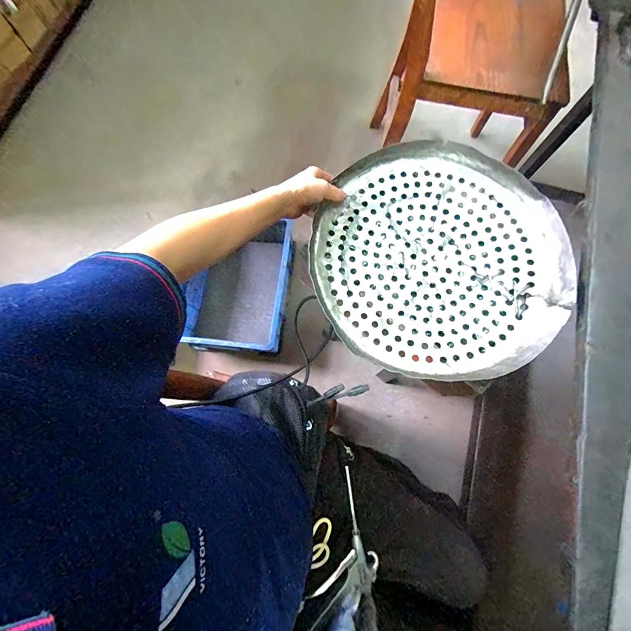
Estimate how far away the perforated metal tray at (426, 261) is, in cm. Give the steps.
Edges: (308, 261), (575, 261)
Physical size ≈ 42.0 cm
Size in the image = 575 - 308 = 267 px
Focal length ≈ 320 px
Depth = focal length · physical size / size in the image = 320 · 42.0 / 267 = 50.3 cm
